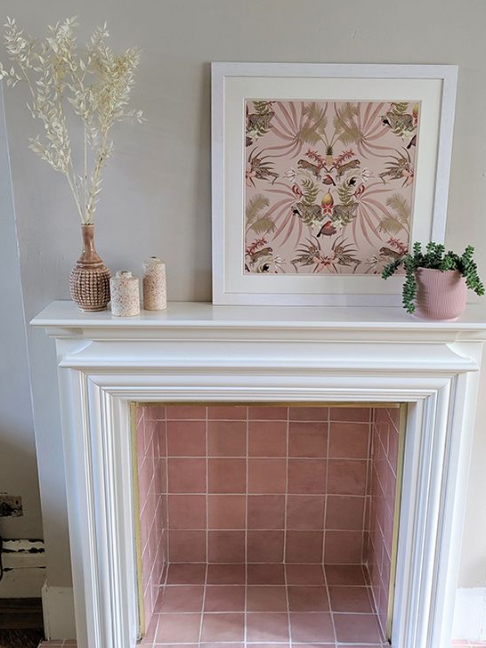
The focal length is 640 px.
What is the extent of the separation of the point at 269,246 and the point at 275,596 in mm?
1282

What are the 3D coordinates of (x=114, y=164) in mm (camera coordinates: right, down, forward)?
(-362, -451, 1796)

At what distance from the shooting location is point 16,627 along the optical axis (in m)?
2.19

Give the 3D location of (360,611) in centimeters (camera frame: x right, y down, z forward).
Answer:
(41, 100, 223)

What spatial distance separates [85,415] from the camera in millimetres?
1783

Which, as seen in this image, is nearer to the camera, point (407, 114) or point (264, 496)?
point (407, 114)

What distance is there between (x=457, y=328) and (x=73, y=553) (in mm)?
1288

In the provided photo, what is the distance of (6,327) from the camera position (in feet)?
7.01

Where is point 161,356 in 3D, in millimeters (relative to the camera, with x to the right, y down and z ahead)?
(-224, 89, 1755)

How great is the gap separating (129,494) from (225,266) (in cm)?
73

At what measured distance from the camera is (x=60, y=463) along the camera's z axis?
6.63 feet

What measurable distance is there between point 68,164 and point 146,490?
3.44 ft

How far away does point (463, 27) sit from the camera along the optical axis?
5.58 feet

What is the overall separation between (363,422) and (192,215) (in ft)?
3.14

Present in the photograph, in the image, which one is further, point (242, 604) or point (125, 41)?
point (242, 604)

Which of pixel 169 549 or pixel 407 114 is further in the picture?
pixel 169 549

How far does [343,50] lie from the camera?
1718 millimetres

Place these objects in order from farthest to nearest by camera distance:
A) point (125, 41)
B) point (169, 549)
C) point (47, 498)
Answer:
point (169, 549), point (47, 498), point (125, 41)

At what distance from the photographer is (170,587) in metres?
2.33

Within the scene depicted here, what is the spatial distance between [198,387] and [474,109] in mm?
1088

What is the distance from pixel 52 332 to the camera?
177 centimetres

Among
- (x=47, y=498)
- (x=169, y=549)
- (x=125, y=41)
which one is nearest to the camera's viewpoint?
(x=125, y=41)

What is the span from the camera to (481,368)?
6.40ft
